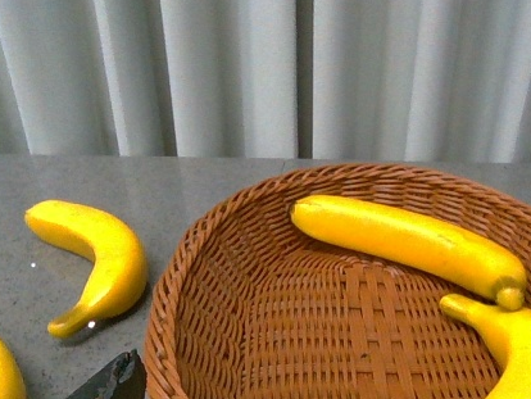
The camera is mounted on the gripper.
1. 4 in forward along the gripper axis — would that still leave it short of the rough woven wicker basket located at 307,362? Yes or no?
yes
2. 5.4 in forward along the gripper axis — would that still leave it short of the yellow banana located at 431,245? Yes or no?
yes
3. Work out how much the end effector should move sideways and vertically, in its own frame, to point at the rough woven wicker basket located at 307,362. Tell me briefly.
You'd move 0.1 cm to the left and 14.4 cm down.
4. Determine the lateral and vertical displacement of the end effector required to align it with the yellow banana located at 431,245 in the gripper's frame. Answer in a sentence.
Move the gripper 8.8 cm to the right and 11.0 cm down.
